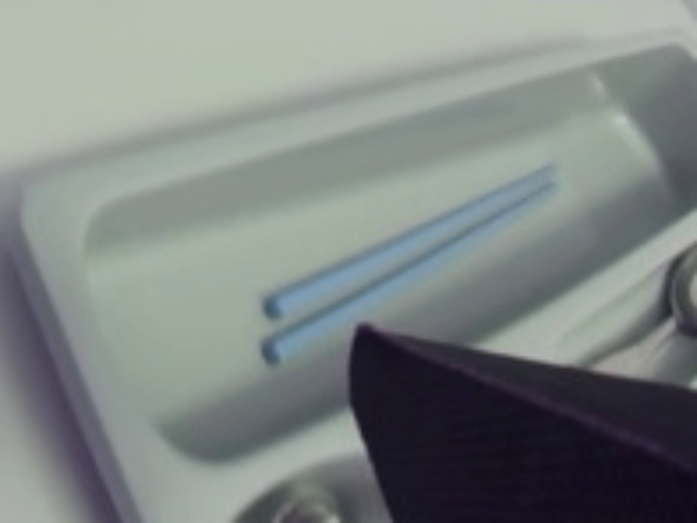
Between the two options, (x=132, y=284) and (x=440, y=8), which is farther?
(x=440, y=8)

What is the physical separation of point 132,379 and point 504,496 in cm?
15.1

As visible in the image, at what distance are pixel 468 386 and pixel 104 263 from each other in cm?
15.4

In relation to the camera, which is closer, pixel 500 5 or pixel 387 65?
pixel 387 65

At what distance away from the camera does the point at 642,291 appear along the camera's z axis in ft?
1.174

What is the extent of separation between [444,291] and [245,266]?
8.0 cm

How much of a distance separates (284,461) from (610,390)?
123mm

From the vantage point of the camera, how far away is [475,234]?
30.7cm

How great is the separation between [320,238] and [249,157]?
0.057 m

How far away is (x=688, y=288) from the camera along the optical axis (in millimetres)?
365

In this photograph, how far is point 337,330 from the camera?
254 millimetres

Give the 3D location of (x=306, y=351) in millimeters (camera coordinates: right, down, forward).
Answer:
(-12, 27, 244)

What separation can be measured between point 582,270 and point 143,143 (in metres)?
0.195

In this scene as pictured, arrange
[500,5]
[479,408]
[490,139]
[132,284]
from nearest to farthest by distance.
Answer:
[479,408] → [132,284] → [490,139] → [500,5]

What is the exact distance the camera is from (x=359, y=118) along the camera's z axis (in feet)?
0.782

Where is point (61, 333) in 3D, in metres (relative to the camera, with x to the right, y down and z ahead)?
(-0.064, 0.017, 0.174)

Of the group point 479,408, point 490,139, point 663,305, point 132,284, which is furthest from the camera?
point 663,305

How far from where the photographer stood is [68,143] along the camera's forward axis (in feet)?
0.754

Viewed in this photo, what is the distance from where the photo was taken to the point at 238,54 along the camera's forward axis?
0.935ft

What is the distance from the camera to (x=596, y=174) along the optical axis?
38.0 centimetres

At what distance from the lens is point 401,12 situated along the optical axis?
1.160ft

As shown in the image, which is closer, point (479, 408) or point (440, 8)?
point (479, 408)

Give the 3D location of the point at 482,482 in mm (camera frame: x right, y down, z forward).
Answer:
(15, 23, 81)
